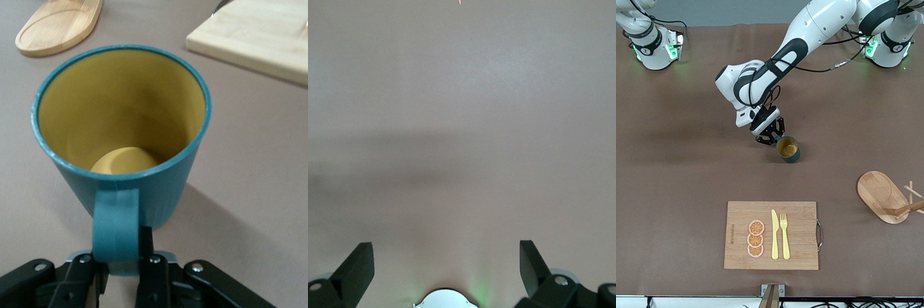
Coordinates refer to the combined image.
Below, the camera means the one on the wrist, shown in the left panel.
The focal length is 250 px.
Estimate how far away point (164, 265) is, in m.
0.114
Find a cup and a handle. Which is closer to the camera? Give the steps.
Cup: at (126, 128), depth: about 17.7 cm
Handle: at (116, 227), depth: about 9.4 cm
Depths: 9.4 < 17.7
Closer: handle
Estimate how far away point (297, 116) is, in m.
0.222
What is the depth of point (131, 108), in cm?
15.9
